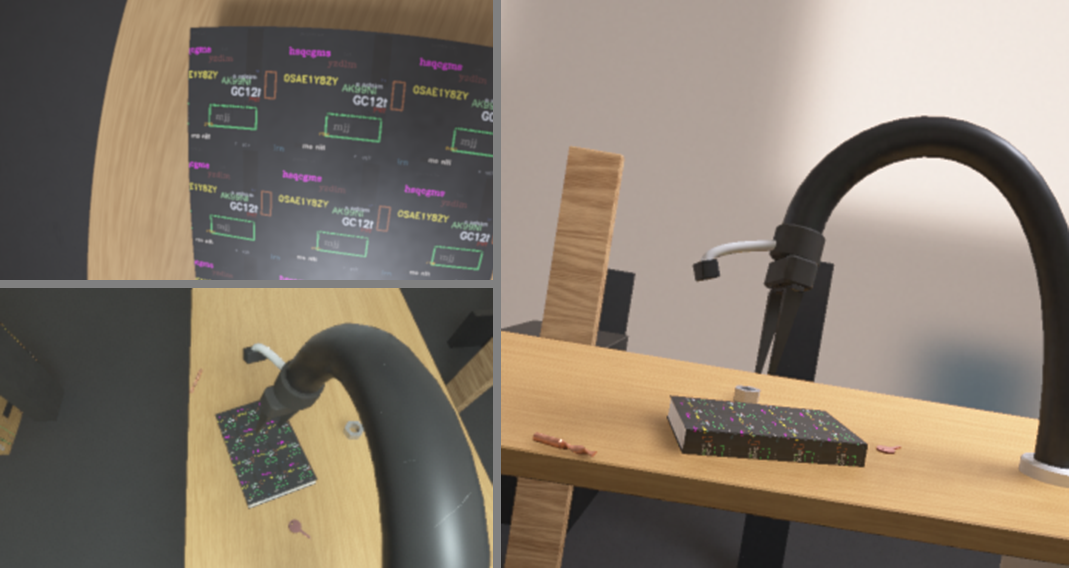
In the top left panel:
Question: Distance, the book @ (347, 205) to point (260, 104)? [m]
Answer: around 0.060 m

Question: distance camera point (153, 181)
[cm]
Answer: around 23.7 cm

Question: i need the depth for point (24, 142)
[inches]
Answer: around 63.3 in

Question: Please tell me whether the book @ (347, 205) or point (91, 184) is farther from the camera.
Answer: point (91, 184)

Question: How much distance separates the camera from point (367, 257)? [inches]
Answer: around 6.6 in

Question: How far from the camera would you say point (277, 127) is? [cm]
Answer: around 17.1 cm

